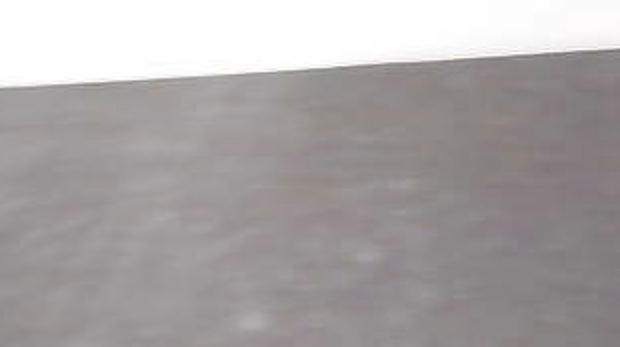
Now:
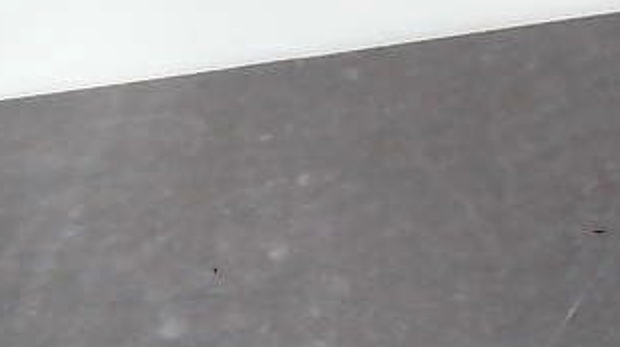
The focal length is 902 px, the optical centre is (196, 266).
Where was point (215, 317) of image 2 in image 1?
[297, 315]
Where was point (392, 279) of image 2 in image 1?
[481, 294]
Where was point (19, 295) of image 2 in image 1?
[105, 274]
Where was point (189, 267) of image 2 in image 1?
[275, 262]
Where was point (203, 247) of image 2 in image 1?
[291, 244]
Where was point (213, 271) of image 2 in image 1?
[299, 269]
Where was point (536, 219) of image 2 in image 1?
out of view
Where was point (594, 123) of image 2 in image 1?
out of view
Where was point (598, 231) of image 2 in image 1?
out of view
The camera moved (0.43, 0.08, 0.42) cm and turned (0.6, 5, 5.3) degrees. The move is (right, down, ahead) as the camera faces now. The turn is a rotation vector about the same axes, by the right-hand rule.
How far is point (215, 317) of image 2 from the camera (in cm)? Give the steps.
In image 1: (297, 315)
Lens distortion: small
With the camera's turn undone = (297, 315) rotated by (-0.6, -5, -5.3) degrees = (223, 318)
Parallax in x = 223 − 215 = 8 px, too small to triangulate
Estimated depth ≈ 52.6 cm
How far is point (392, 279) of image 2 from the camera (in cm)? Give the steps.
In image 1: (481, 294)
Lens distortion: small
With the camera's turn undone = (481, 294) rotated by (-0.6, -5, -5.3) degrees = (398, 280)
Parallax in x = 398 − 392 = 6 px, too small to triangulate
Estimated depth ≈ 52.3 cm
